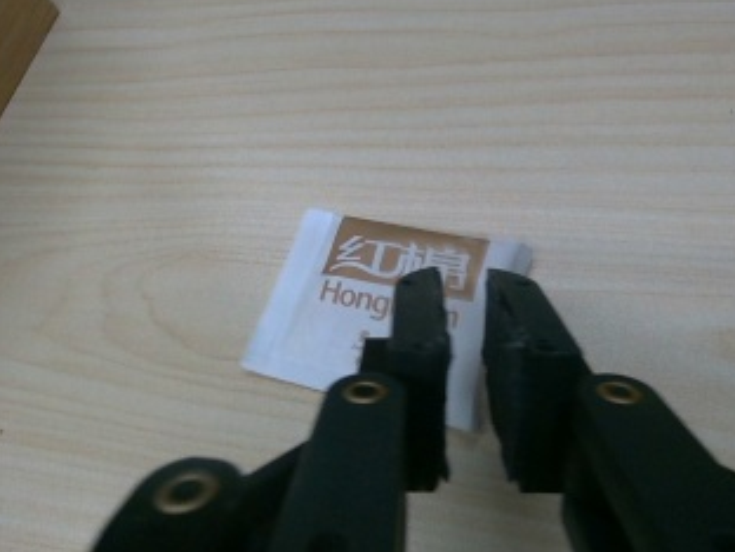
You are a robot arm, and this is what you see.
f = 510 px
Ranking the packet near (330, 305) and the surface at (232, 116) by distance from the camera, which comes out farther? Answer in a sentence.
The surface at (232, 116) is further.
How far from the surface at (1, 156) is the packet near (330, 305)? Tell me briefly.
About 5.8 inches.
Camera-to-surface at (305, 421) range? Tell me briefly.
Around 5.1 inches.
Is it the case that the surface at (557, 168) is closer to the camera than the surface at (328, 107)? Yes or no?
yes
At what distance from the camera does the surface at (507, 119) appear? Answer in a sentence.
That's 6.0 inches.
